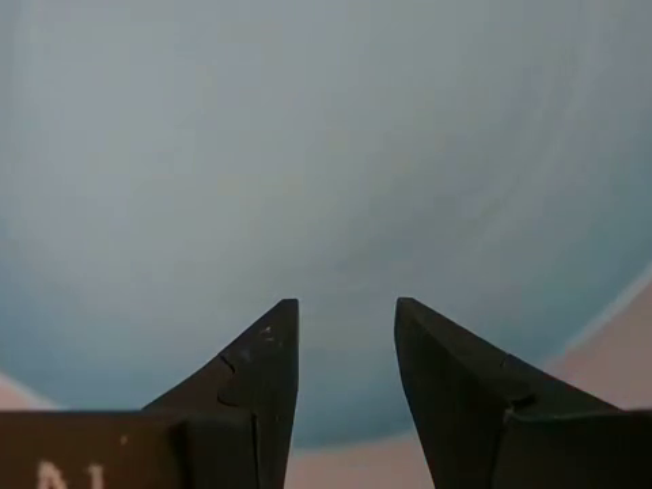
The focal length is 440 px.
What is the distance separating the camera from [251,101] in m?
0.145

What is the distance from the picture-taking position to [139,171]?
0.148 meters

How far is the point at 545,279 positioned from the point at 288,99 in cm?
9.7

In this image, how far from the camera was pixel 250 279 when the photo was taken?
0.476 feet

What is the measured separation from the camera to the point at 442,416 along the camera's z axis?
0.079 m

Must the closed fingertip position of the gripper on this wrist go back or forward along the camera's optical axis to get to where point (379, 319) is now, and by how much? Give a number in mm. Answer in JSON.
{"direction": "forward", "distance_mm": 33}

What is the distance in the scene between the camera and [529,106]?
0.454 ft

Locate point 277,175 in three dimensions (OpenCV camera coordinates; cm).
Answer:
(-1.6, -2.3, 14.4)

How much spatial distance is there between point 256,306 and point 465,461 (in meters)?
0.088

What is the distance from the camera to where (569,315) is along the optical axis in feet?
0.406

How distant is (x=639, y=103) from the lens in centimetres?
13.2

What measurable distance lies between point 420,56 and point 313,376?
10.7cm

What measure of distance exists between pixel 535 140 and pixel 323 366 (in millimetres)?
97

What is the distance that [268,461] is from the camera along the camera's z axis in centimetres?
6.8

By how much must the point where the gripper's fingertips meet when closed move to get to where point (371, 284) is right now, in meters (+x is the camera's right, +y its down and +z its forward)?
(0.009, -0.007, 0.033)

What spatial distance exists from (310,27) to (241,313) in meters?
0.096

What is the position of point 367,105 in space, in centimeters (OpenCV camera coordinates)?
(1.3, -4.4, 14.1)

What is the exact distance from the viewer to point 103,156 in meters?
0.149

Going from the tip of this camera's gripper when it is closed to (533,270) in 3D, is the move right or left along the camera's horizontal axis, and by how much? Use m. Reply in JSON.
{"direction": "right", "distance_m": 0.057}

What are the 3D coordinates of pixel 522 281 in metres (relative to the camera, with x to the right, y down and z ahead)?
(0.059, 0.011, 0.135)

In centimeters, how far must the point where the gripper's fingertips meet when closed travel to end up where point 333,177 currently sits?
5.3

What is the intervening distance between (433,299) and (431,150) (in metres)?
0.047
